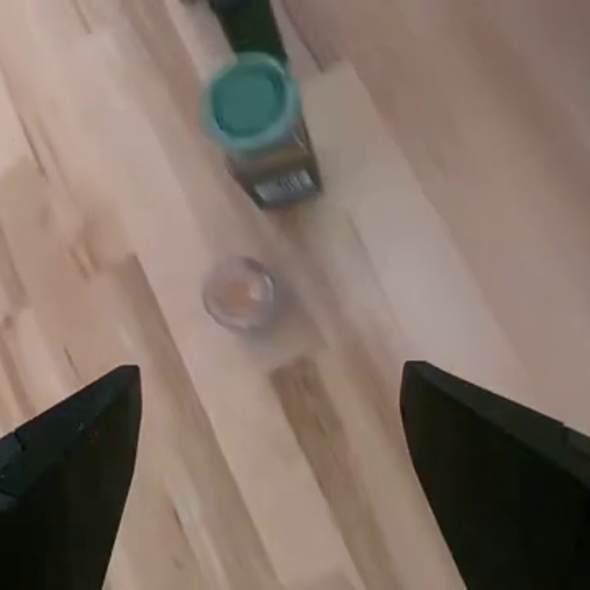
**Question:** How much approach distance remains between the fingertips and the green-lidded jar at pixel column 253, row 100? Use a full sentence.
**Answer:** The gripper's remaining advance to be level with the green-lidded jar at pixel column 253, row 100 is 16 centimetres.

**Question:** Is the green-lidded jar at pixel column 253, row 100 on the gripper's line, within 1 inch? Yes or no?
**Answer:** no

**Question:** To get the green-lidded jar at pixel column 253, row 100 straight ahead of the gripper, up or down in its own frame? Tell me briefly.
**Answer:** It's up in the gripper's frame.

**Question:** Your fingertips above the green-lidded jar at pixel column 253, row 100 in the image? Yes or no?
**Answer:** No.

